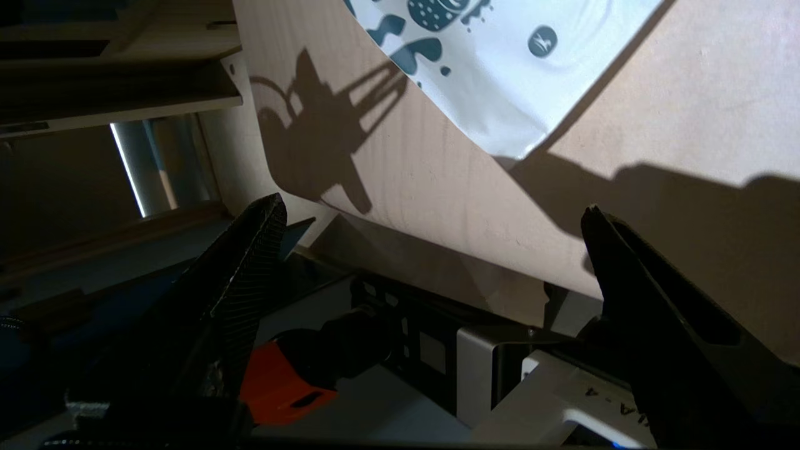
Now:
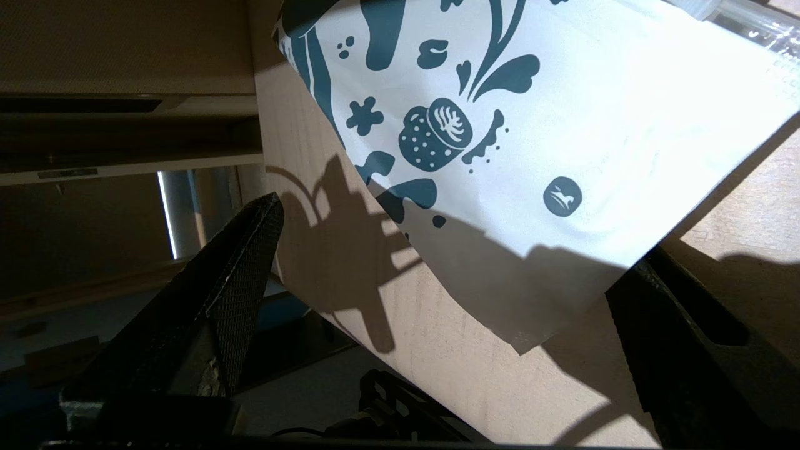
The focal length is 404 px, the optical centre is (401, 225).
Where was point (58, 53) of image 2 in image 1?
out of view
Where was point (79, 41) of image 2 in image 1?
out of view
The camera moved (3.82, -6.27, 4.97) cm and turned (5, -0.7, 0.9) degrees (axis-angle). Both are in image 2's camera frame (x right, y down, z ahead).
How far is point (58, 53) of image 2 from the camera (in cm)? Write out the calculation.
Match in image 1: out of view, so can't triangulate
Depth by eye ≈ 27.3 cm
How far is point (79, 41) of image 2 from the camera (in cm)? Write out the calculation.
Match in image 1: out of view, so can't triangulate
Depth by eye ≈ 27.8 cm
